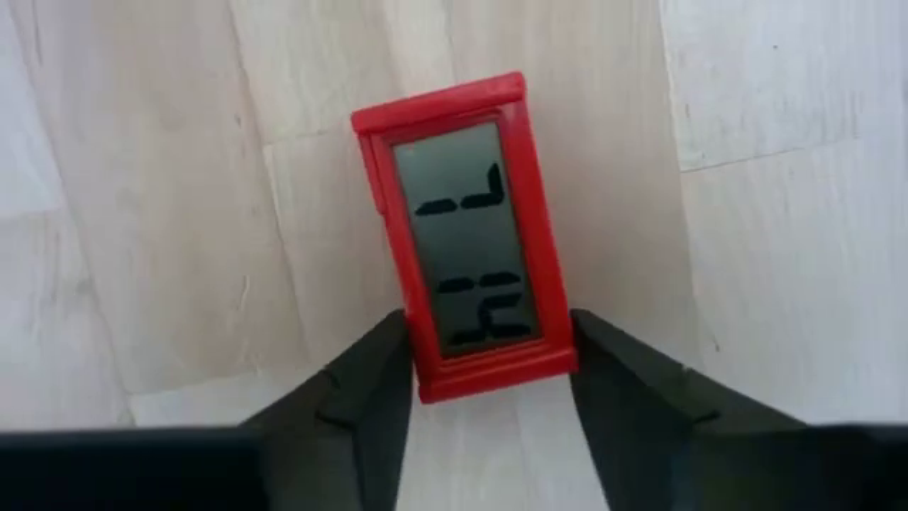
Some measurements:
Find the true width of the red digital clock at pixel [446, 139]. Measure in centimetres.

Approximately 3.2 centimetres.

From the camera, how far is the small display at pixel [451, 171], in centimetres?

Approximately 9.3 centimetres.

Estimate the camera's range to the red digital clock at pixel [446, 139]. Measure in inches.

Approximately 3.6 inches.

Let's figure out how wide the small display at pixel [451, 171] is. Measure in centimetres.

Approximately 2.1 centimetres.

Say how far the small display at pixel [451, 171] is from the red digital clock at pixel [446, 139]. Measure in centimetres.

Approximately 0.6 centimetres.

